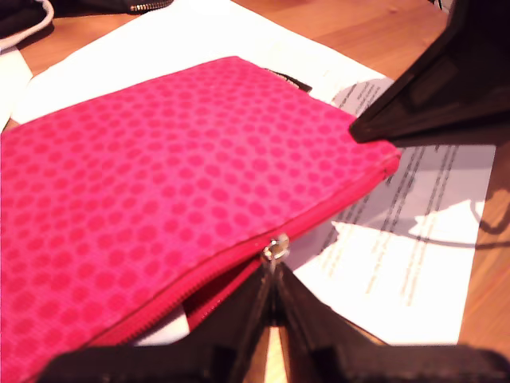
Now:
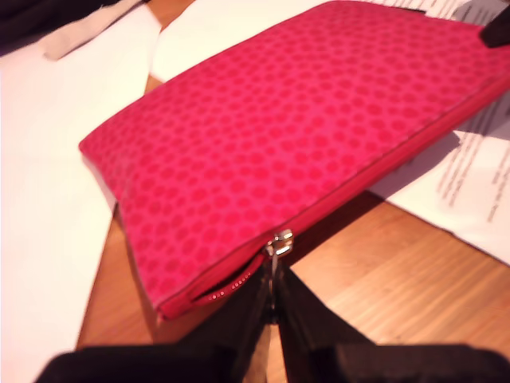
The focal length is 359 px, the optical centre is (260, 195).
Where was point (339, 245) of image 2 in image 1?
hidden
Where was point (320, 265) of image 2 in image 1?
hidden
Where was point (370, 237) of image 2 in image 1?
hidden
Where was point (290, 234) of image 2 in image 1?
moved
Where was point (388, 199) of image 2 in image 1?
hidden
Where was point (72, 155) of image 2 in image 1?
out of view
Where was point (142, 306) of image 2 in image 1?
out of view
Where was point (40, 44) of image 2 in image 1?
out of view
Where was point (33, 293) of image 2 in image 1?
out of view
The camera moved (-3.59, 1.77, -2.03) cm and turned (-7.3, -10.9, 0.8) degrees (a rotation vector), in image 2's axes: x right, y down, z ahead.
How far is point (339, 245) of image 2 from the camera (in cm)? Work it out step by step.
Same point in image 1: hidden, so can't triangulate
Depth: about 19.9 cm
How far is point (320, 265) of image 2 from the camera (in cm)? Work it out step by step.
Same point in image 1: hidden, so can't triangulate
Depth: about 19.4 cm
